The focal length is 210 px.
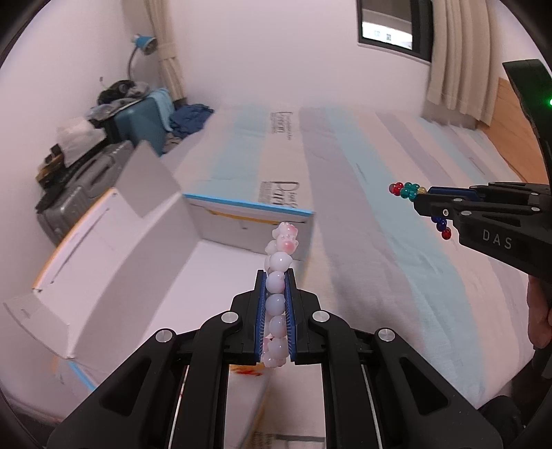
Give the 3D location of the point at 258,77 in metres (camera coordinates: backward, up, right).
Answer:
(-0.911, 0.781, -0.084)

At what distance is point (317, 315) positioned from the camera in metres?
0.076

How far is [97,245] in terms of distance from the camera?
1.183 feet

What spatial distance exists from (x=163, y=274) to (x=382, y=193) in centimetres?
55.7

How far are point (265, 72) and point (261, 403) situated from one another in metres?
1.239

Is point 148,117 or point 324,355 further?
point 148,117

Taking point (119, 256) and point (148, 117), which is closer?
point (119, 256)

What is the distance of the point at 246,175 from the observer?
0.616 meters

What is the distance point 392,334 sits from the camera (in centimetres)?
6.0

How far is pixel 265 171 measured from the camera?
2.052 ft

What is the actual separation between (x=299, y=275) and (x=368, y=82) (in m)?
1.140

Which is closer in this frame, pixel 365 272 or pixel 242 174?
pixel 365 272

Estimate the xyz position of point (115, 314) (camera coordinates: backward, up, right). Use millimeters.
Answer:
(-220, -126, -227)

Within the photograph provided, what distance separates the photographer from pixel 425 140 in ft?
2.584

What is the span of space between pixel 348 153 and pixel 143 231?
685 millimetres

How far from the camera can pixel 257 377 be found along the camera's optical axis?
23.6cm

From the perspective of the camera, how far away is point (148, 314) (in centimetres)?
28.8
